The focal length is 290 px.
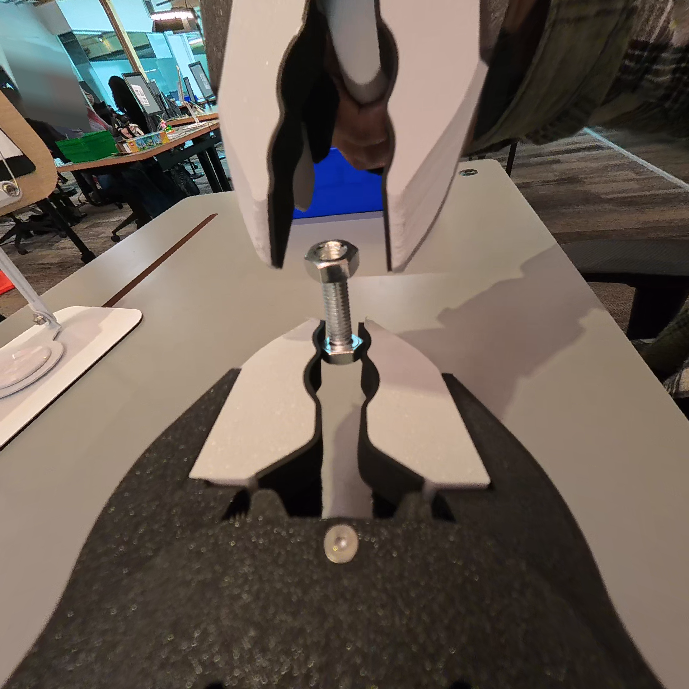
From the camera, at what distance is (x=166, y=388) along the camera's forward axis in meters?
0.275

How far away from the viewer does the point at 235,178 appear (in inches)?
3.80

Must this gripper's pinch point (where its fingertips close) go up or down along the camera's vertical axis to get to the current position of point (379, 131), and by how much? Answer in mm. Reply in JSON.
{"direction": "up", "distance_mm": 95}

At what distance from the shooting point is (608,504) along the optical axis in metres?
0.159

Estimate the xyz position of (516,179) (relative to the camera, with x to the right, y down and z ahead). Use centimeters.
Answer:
(144.8, -138.5, 242.7)

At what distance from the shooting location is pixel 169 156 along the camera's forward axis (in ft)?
6.769

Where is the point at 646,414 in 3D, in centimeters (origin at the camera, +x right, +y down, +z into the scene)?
(19.8, 4.6, 18.9)

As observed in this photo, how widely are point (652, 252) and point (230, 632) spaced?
1.844 feet

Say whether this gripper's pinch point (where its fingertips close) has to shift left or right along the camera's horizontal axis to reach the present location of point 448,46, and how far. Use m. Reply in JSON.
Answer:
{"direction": "right", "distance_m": 0.028}

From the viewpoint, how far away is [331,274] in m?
0.098

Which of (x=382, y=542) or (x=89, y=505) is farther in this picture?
(x=89, y=505)

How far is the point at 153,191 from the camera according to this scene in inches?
101.06

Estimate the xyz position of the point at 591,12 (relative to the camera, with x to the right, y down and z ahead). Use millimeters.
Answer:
(122, -164, 142)

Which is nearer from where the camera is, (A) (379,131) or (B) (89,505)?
(A) (379,131)

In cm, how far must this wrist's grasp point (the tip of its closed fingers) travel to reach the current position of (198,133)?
284.8

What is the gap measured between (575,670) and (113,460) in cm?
28.8

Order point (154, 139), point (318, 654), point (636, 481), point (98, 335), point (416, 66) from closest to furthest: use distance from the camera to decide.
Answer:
point (318, 654) → point (416, 66) → point (636, 481) → point (98, 335) → point (154, 139)

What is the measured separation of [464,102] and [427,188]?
2.2 centimetres

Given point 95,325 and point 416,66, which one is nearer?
point 416,66

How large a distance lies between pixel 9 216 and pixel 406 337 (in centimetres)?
497.9

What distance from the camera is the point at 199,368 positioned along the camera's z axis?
28.7cm

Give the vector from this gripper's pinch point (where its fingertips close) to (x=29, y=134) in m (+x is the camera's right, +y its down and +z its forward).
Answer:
(-0.325, -0.208, 0.155)

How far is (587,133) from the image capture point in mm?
3033

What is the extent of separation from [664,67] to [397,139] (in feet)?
0.801

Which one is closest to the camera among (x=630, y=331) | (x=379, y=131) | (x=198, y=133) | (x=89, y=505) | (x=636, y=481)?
(x=379, y=131)

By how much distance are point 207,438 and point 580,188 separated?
2938mm

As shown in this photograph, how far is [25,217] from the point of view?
3688 millimetres
